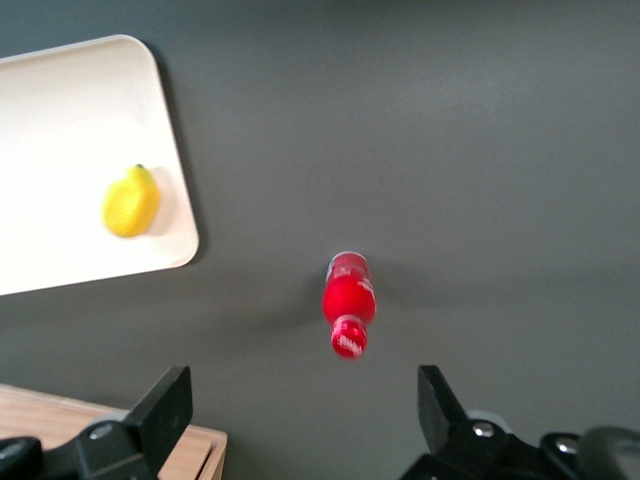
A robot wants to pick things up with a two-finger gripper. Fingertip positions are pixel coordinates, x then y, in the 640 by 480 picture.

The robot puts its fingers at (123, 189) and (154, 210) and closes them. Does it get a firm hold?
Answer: No

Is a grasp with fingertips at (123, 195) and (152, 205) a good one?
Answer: No

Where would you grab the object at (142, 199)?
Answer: [[127, 164], [149, 237]]

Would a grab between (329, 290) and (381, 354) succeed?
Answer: Yes

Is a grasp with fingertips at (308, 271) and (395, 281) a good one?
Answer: No

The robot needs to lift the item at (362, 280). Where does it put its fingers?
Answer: [[317, 320], [378, 315]]

